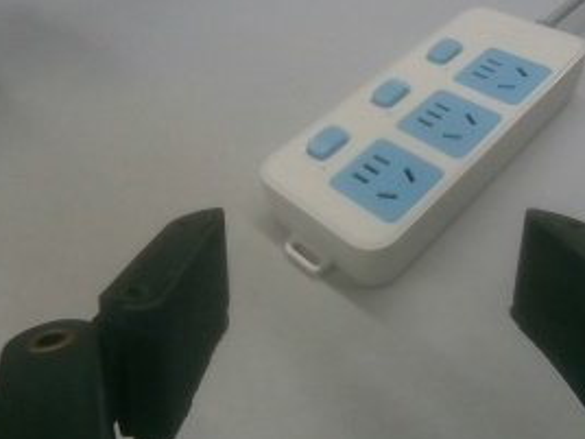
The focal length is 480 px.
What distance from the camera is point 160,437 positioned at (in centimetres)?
7.3

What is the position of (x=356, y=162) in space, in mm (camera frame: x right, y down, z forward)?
(27, -24, 196)

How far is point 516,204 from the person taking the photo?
0.206 meters

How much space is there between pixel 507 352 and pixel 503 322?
0.040 ft

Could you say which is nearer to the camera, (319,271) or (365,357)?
(365,357)

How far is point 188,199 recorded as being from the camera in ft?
0.790

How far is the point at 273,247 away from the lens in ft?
0.704

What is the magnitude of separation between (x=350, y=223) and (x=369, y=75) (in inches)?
5.42

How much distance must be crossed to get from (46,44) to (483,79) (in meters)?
0.312

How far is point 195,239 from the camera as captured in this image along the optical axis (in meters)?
0.087

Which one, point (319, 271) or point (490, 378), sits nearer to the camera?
point (490, 378)

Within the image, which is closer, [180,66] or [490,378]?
[490,378]

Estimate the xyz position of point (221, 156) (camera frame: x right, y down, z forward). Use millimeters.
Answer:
(-37, -34, 256)

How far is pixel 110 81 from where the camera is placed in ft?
1.037

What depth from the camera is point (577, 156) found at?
0.217 metres

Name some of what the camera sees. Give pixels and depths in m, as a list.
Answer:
- strip (426, 143): 0.196 m

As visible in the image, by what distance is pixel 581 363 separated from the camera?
0.249 feet

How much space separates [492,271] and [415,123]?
71 mm
